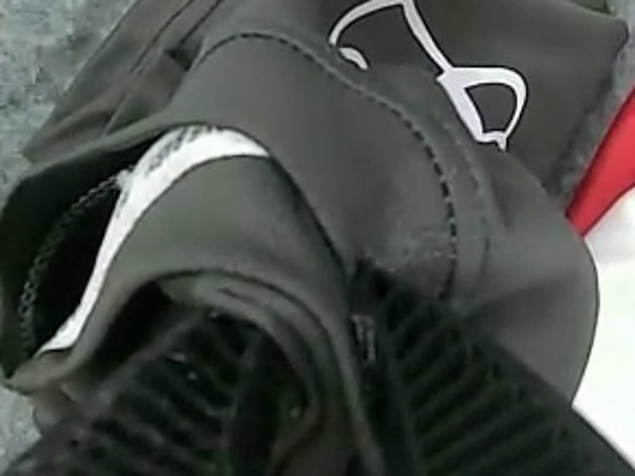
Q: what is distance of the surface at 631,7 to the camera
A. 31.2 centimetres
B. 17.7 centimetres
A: A
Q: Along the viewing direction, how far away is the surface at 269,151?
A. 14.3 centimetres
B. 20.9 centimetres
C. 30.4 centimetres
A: A
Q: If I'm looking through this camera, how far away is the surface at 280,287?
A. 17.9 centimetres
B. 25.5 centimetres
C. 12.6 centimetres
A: C
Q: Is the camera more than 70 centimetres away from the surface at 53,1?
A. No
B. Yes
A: A
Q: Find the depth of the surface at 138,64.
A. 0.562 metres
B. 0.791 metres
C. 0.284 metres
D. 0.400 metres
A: C
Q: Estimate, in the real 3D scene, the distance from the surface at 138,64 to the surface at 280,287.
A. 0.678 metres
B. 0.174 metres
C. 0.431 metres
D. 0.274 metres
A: B
